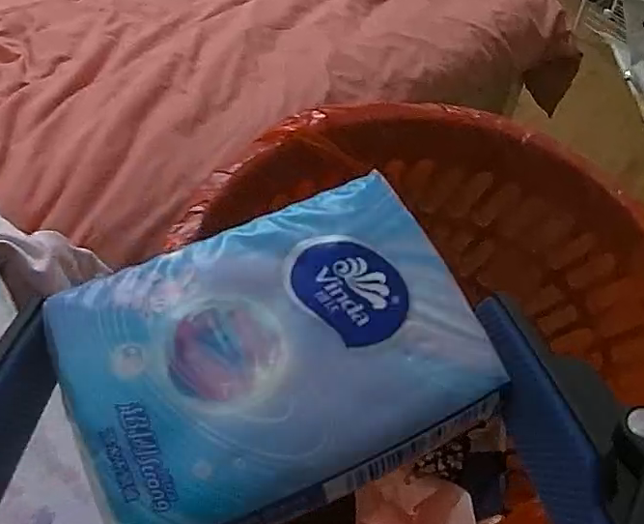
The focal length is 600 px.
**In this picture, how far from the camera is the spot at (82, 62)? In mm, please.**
712 millimetres

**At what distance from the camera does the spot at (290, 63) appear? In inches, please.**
28.9 inches

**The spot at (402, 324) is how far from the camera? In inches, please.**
4.1 inches

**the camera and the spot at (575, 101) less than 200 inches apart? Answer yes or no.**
Yes

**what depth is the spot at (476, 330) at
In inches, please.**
4.1 inches

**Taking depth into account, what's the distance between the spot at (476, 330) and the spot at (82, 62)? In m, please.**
0.750 metres

